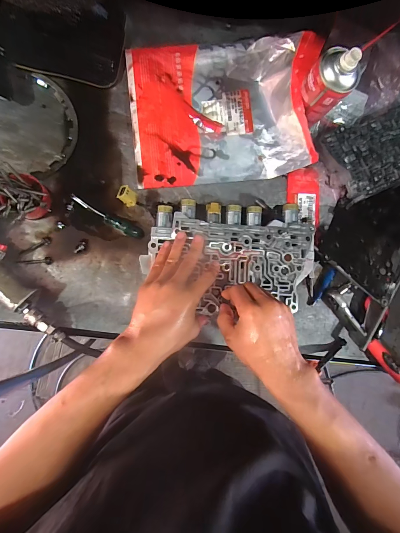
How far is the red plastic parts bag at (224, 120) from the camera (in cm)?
50.7
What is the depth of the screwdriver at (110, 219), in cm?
51.2
